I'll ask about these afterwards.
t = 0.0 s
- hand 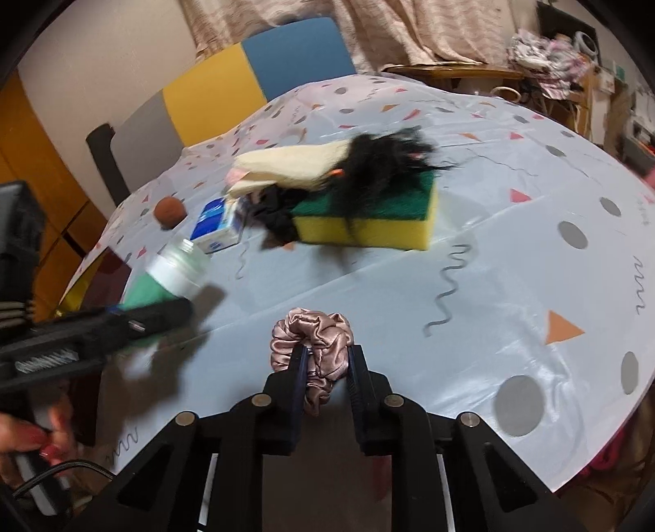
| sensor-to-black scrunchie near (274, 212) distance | 190 millimetres. |
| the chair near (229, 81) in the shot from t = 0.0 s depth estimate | 673 millimetres. |
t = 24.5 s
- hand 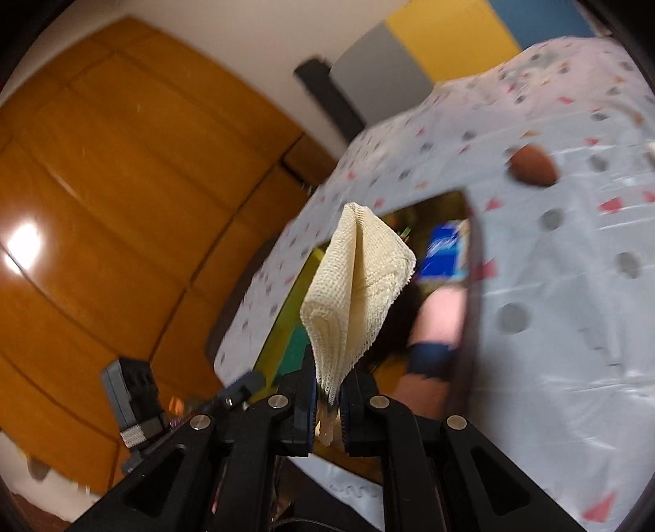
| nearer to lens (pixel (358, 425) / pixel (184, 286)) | Pixel (358, 425). |
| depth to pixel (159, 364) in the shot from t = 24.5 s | 790 millimetres. |
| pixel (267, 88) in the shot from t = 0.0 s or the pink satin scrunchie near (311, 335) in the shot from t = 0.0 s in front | The pink satin scrunchie near (311, 335) in the shot from t = 0.0 s. |
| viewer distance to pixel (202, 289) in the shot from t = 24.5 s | 943 millimetres. |
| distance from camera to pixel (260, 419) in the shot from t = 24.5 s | 67 millimetres. |
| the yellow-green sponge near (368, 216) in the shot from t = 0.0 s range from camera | 157 millimetres. |
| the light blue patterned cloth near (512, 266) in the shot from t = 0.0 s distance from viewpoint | 131 millimetres. |
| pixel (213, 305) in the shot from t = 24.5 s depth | 967 millimetres. |
